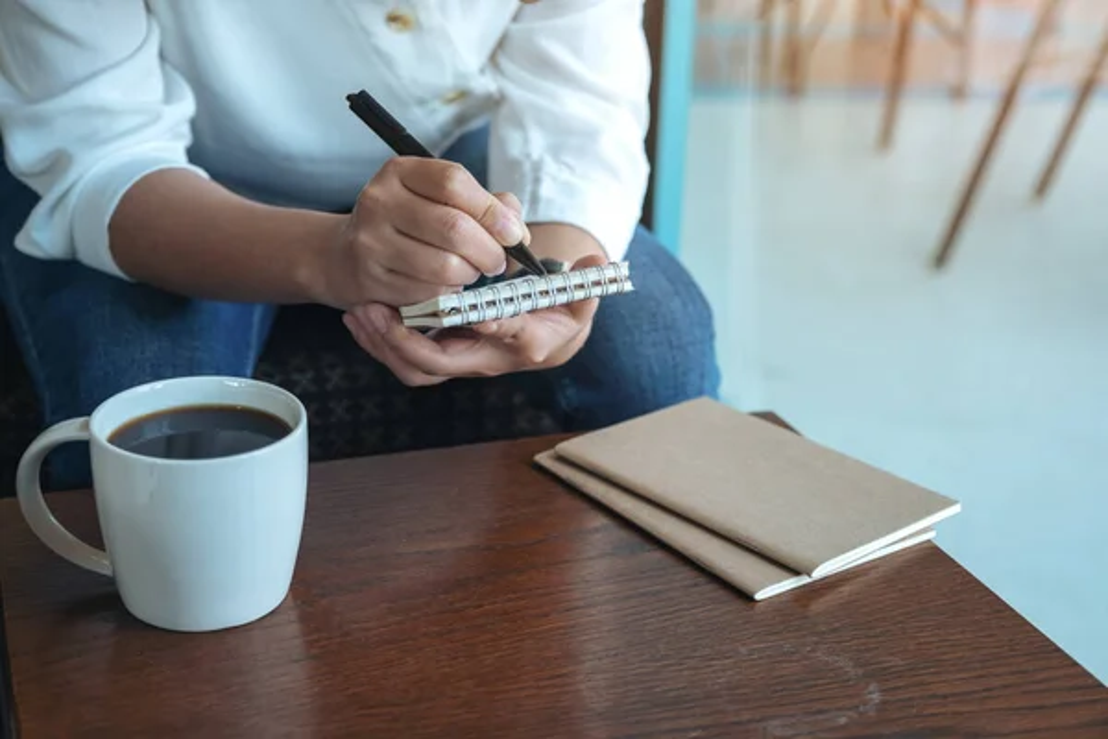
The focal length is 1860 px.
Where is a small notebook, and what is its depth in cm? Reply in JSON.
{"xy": [759, 484], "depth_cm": 86.5}
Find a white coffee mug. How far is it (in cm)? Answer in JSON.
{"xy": [187, 507], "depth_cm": 73.4}
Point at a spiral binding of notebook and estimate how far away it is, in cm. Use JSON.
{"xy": [519, 296], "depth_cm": 82.2}
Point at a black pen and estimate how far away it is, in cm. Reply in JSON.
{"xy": [420, 150], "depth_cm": 83.6}
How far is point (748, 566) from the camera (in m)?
0.800
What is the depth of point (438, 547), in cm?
82.5
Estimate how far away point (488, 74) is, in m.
1.145
